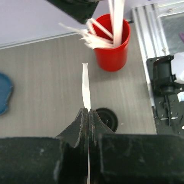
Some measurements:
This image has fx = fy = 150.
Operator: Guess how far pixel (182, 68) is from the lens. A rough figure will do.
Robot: 12 inches
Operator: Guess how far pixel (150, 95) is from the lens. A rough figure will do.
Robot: 19 inches
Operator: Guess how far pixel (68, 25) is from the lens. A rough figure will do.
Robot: 24 inches
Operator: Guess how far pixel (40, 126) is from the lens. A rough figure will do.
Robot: 20 inches
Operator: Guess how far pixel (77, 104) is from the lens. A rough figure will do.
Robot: 20 inches
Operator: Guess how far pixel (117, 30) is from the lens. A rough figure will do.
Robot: 16 inches
